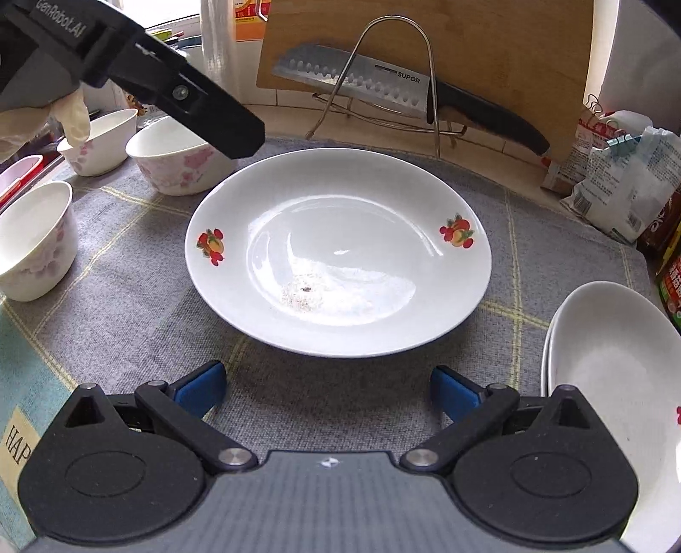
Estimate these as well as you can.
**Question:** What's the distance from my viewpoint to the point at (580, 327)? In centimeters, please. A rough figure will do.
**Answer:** 15

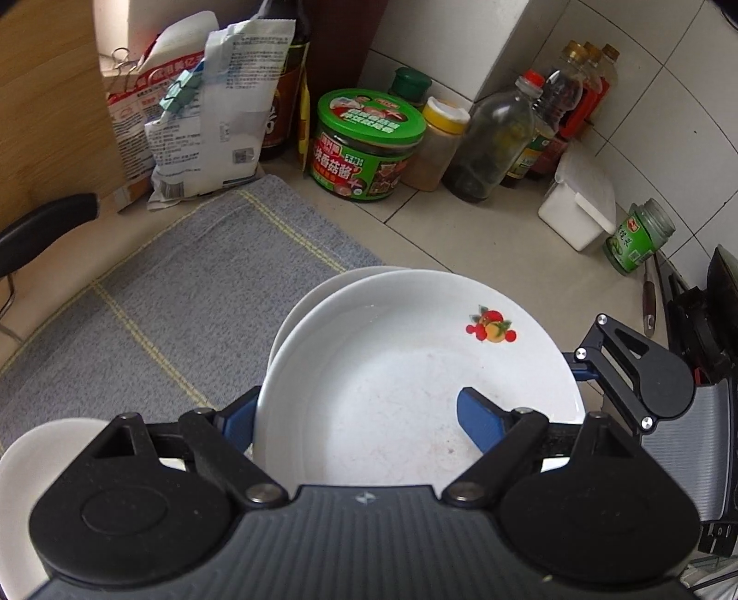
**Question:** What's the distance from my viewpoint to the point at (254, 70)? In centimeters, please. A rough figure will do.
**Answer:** 21

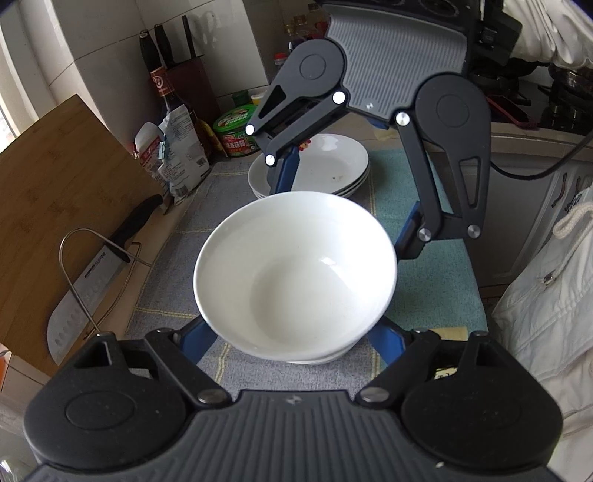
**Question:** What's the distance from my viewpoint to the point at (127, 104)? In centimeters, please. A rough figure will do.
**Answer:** 44

